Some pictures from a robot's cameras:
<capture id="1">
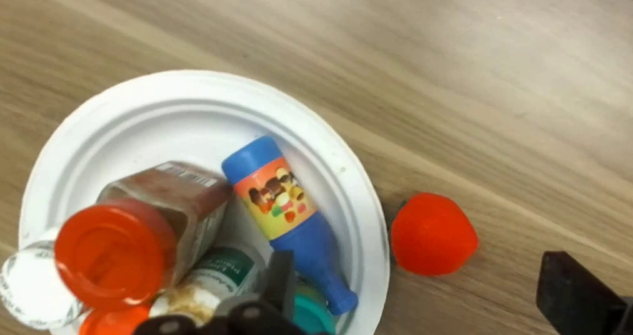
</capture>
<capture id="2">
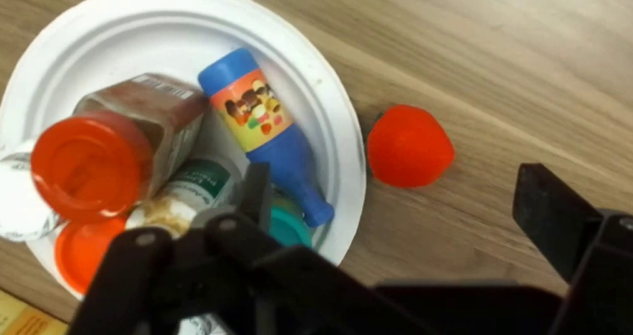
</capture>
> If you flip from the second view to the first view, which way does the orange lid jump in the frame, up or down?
down
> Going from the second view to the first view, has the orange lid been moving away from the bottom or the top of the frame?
the top
